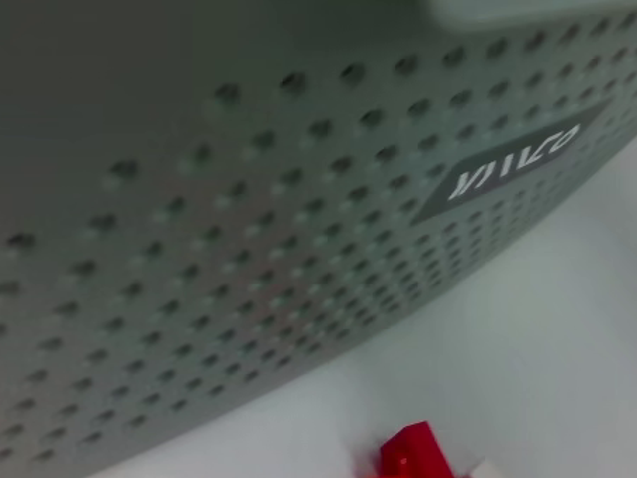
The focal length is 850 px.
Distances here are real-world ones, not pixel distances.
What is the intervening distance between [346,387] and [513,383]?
6.7 centimetres

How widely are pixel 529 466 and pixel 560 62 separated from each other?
0.534 feet

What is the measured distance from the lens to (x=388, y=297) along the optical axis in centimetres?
22.0

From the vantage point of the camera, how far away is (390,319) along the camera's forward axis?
250mm

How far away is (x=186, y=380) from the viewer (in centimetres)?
17.5

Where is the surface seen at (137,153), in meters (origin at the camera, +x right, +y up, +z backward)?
(-0.021, 0.010, -0.098)

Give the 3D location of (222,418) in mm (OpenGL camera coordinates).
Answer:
(-26, -50, -236)

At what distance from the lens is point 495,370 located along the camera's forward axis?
0.292 m

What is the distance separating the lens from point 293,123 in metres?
0.112

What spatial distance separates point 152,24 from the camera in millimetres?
82

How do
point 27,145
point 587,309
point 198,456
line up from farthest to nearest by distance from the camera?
point 587,309 > point 198,456 > point 27,145

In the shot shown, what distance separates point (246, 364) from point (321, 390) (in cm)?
7.0

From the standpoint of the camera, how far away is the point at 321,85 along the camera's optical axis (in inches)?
4.26

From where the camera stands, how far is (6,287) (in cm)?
10.6

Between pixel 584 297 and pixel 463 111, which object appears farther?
pixel 584 297

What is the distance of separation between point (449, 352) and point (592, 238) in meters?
0.111

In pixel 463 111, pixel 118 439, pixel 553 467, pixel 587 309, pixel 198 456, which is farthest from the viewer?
pixel 587 309

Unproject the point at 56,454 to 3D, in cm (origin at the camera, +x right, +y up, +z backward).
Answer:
(-5.2, -4.3, -16.9)

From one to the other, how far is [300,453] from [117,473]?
5.2cm

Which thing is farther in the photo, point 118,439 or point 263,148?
point 118,439

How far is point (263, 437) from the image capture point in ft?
0.781

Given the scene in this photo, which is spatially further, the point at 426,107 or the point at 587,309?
the point at 587,309

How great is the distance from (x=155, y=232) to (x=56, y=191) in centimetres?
2.2
